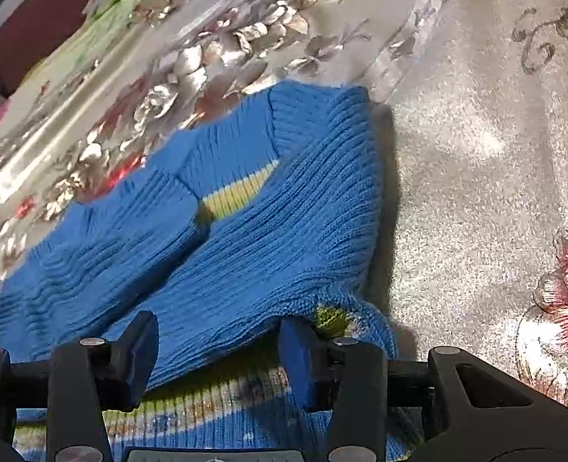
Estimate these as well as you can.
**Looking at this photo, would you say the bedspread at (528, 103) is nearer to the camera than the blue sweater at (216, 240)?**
yes

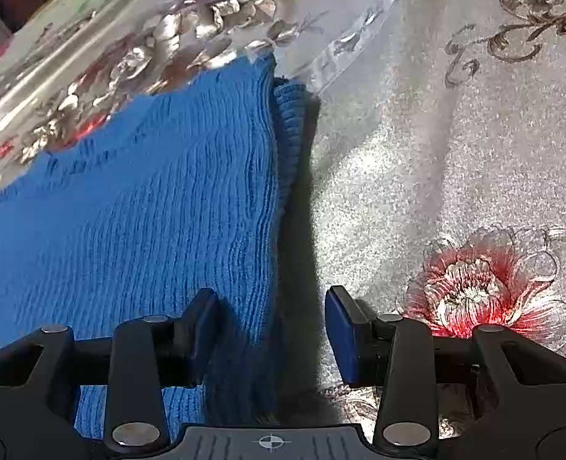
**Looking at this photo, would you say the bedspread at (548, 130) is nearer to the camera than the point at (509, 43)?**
yes

